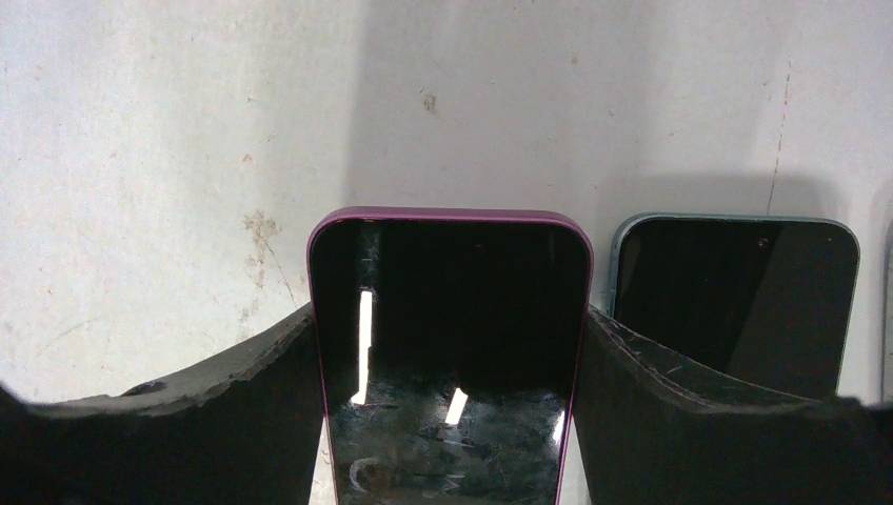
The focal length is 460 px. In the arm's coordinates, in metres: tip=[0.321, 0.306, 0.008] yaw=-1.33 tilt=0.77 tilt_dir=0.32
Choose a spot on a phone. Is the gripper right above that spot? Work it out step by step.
Phone: at (733, 286)
Going straight down, the gripper lands at: (448, 307)
Gap right in the image ≈ 0.089 m
Gap up in the image ≈ 0.007 m
Image right, in the arm's axes = (cos(yaw), sin(yaw)) = (cos(-1.33), sin(-1.33)) = (0.238, -0.971)
Image up, in the arm's axes = (-sin(yaw), cos(yaw)) = (0.971, 0.238)
Move = gap right · image right + gap up · image up = 0.089 · (0.238, -0.971) + 0.007 · (0.971, 0.238) = (0.028, -0.085) m
Goal = tip + move = (0.321, 0.306) + (0.028, -0.085) = (0.349, 0.221) m
Distance to move = √(0.028² + (-0.085)²) = 0.089 m
Lined up (within 0.02 m)? 0.089 ≥ 0.02, so no
